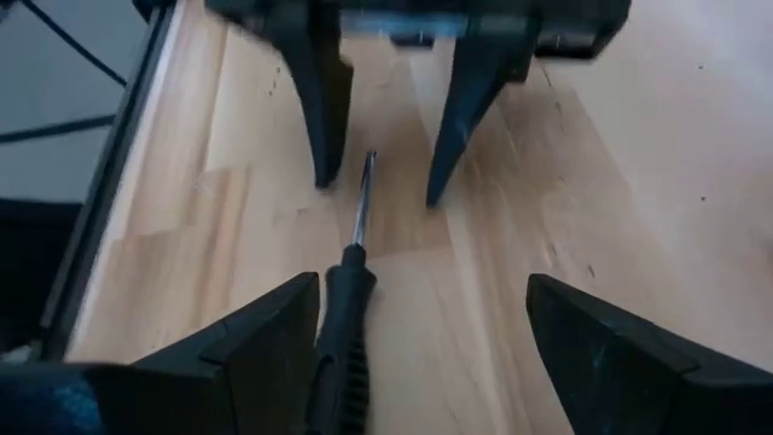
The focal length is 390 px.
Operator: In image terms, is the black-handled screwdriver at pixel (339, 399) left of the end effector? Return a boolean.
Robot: True
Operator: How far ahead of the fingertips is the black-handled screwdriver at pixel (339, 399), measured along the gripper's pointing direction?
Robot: 8 millimeters
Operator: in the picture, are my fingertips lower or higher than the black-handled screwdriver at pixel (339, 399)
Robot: Higher
